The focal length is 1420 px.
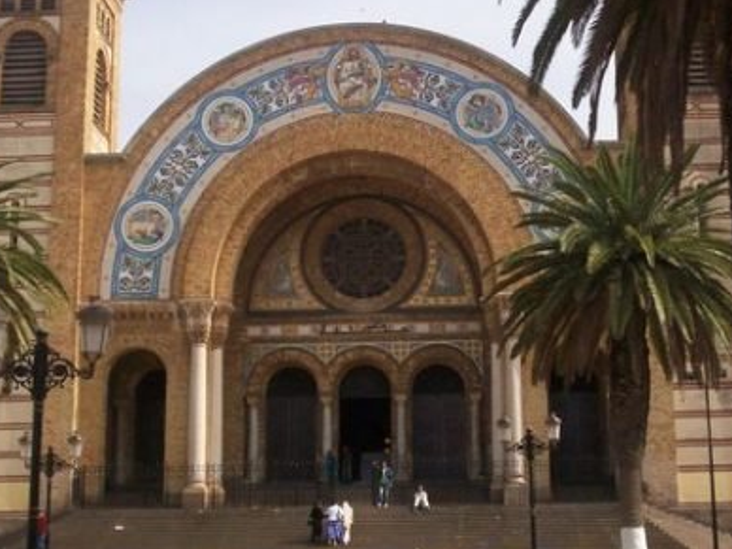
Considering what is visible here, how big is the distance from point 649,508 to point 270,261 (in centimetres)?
1404

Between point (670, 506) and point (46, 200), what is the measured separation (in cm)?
1956

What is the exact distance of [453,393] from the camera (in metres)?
42.7

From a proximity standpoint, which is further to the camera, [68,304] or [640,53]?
[68,304]

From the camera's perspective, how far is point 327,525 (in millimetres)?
34149

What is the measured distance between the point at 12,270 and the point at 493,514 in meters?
14.2

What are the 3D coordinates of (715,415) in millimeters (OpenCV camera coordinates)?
(9569, 3869, 38315)

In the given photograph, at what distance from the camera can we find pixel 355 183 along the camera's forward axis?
43067 millimetres

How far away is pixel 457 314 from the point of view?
140 feet

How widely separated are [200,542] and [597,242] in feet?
44.1

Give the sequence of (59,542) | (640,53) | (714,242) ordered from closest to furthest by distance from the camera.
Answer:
(640,53), (714,242), (59,542)

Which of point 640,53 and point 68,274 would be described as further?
point 68,274

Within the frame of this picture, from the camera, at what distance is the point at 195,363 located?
40157 millimetres

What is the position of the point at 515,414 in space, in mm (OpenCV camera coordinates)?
(4133, 3847, 38837)

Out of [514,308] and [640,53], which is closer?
[640,53]

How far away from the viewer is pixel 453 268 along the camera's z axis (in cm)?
4302

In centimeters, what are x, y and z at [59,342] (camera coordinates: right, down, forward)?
(-848, 188, 3961)

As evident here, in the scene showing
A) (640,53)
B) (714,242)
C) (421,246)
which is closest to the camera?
(640,53)

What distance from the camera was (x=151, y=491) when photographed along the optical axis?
4151 centimetres

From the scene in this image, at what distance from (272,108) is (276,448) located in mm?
10255

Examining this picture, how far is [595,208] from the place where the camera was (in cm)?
2835

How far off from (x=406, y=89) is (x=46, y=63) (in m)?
10.8

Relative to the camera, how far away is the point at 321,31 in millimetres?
41481
